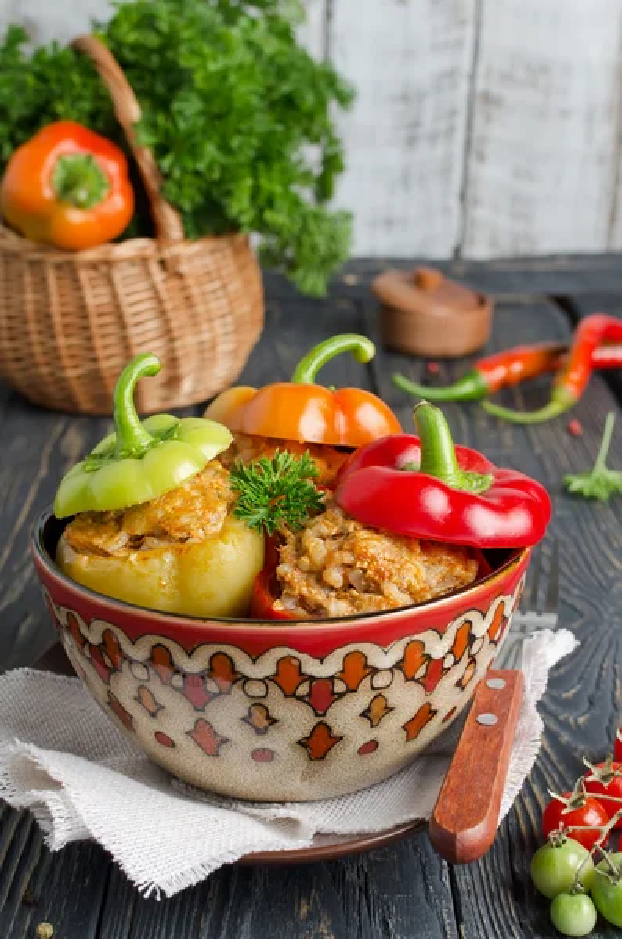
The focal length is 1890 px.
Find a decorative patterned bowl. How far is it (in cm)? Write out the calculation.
Pixel: (282, 681)
Edges: (80, 676), (475, 686)
Size in pixels = sqrt((475 - 80)^2 + (686 - 676)^2) = 395 px
True size: about 13.3 cm
Distance = focal length * true size / size in pixels = 1890 * 13.3 / 395 = 63.6 cm
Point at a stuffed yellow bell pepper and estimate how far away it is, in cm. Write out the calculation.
Pixel: (159, 514)
Edges: (115, 388), (202, 614)
Size in pixels = sqrt((202 - 115)^2 + (614 - 388)^2) = 242 px
True size: about 8.4 cm
Distance = focal length * true size / size in pixels = 1890 * 8.4 / 242 = 65.6 cm
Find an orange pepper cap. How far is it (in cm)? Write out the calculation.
Pixel: (309, 404)
Edges: (206, 412), (383, 401)
Size in pixels = sqrt((383 - 206)^2 + (412 - 401)^2) = 177 px
True size: about 6.7 cm
Distance = focal length * true size / size in pixels = 1890 * 6.7 / 177 = 71.5 cm
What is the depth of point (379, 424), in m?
0.72
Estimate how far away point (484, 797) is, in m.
0.62
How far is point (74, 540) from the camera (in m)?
0.66
